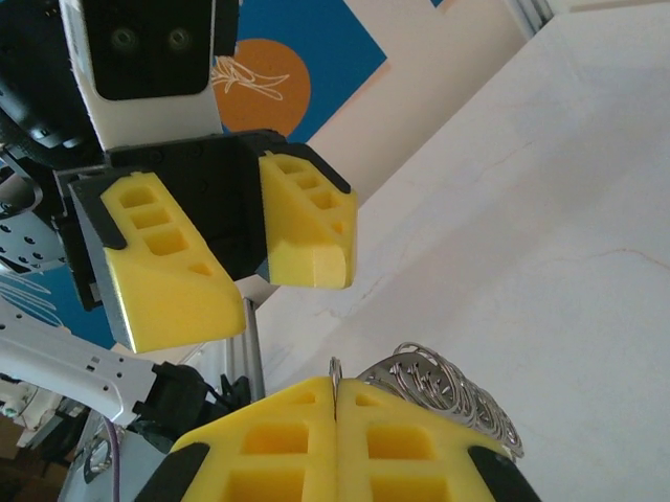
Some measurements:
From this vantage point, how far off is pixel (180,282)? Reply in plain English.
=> The camera is separated from pixel (180,282) by 10.8 cm.
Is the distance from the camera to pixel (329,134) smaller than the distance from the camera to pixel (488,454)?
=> No.
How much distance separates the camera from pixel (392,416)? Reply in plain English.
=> The depth at pixel (392,416) is 7.2 cm.
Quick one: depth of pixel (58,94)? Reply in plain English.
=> The distance between the lens and pixel (58,94) is 18.9 cm.
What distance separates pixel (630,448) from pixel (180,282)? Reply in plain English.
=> From pixel (630,448) to pixel (180,282) it is 29.6 cm.
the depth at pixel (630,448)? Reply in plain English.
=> From the lens, pixel (630,448) is about 25.7 cm away.
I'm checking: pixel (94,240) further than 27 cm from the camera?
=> No.
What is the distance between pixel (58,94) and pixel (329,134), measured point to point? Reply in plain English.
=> The vector from pixel (58,94) to pixel (329,134) has a length of 55.1 cm.
